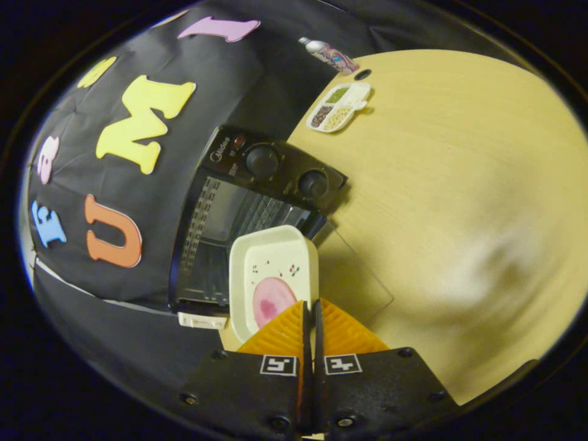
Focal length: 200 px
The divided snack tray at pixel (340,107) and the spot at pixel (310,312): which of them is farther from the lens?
divided snack tray at pixel (340,107)

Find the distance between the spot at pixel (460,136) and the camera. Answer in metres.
0.144

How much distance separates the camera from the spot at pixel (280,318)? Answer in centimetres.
11.5

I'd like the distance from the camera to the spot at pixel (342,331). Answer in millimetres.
93

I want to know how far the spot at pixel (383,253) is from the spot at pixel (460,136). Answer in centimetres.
19.3

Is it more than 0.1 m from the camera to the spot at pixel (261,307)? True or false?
true

